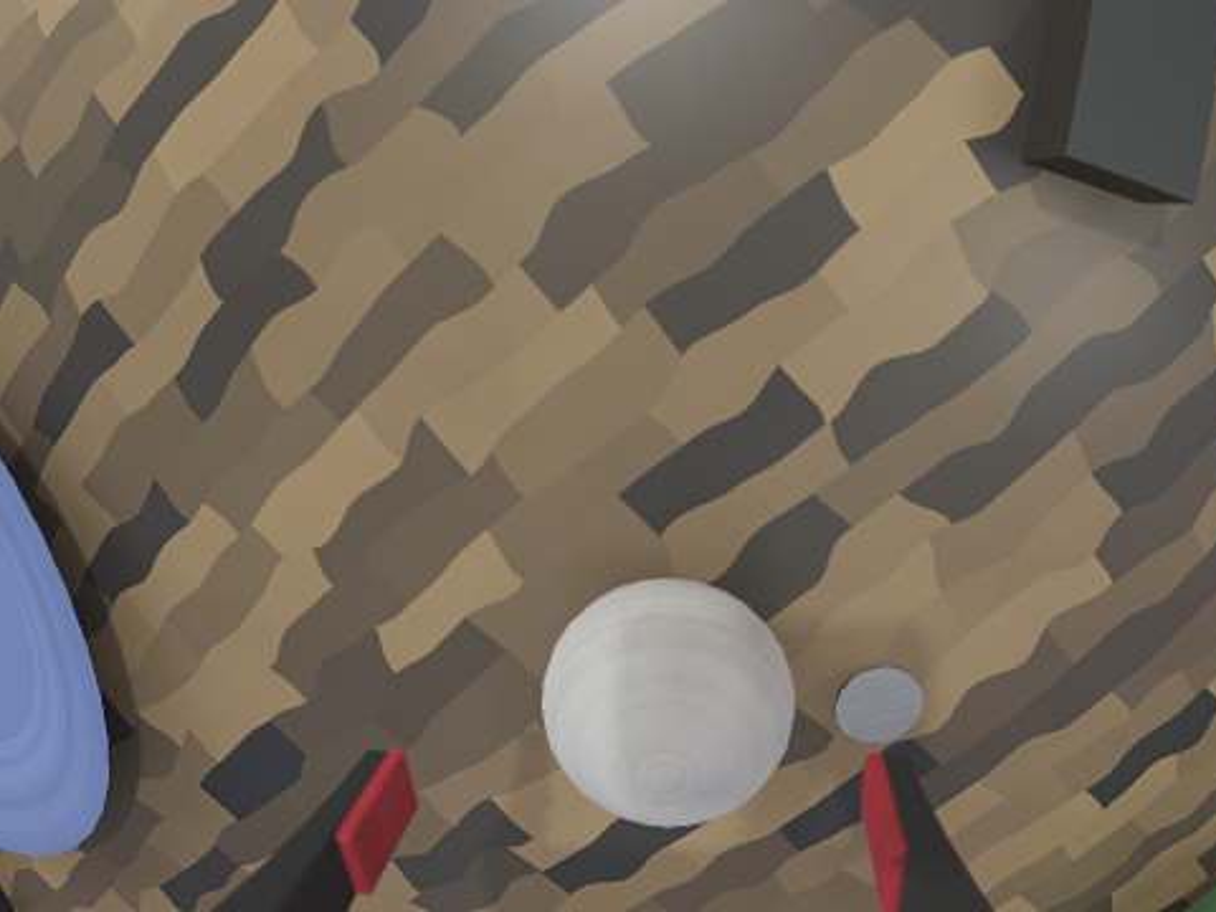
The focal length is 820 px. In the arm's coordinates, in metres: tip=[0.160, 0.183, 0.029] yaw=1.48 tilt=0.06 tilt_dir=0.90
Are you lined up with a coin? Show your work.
Coin: at (877, 703)
Going straight down, the gripper lands at: (643, 647)
Gap right in the image: about 0.057 m
Gap up in the image: about -0.045 m
Image right, in the arm's axes = (cos(yaw), sin(yaw)) = (cos(1.48), sin(1.48)) = (0.091, 0.996)
Image up, in the arm's axes = (-sin(yaw), cos(yaw)) = (-0.996, 0.091)
Move = gap right * image right + gap up * image up = 0.057 * (0.091, 0.996) + (-0.045) * (-0.996, 0.091) = (0.050, 0.053) m
Goal = tip + move = (0.160, 0.183) + (0.050, 0.053) = (0.210, 0.236) m
Length of the move = sqrt(0.050^2 + 0.053^2) = 0.073 m
Lined up (within 0.02 m)? 0.073 >= 0.02, so no
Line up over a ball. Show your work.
Ball: at (667, 703)
Going straight down, the gripper lands at: (643, 647)
Gap right in the image: about 0.004 m
Gap up in the image: about -0.009 m
Image right, in the arm's axes = (cos(yaw), sin(yaw)) = (cos(1.48), sin(1.48)) = (0.091, 0.996)
Image up, in the arm's axes = (-sin(yaw), cos(yaw)) = (-0.996, 0.091)
Move = gap right * image right + gap up * image up = 0.004 * (0.091, 0.996) + (-0.009) * (-0.996, 0.091) = (0.009, 0.003) m
Goal = tip + move = (0.160, 0.183) + (0.009, 0.003) = (0.169, 0.186) m
Length of the move = sqrt(0.009^2 + 0.003^2) = 0.009 m
Lined up before moving (within 0.02 m)? 0.009 < 0.02, so yes
